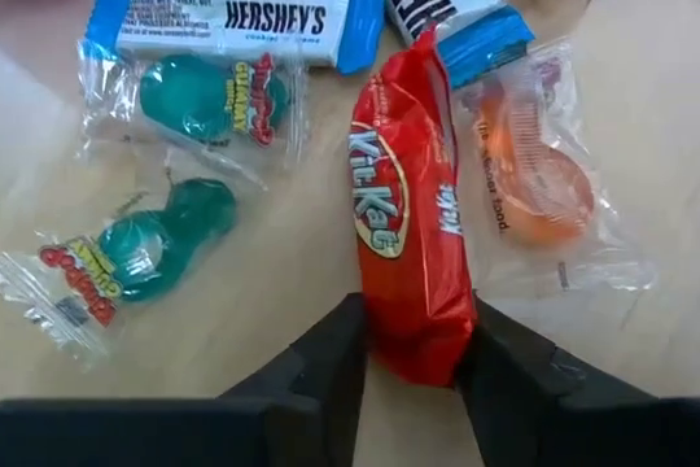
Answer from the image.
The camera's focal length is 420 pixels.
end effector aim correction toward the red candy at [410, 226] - left by 2 mm, up by 27 mm
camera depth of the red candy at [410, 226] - 91 mm
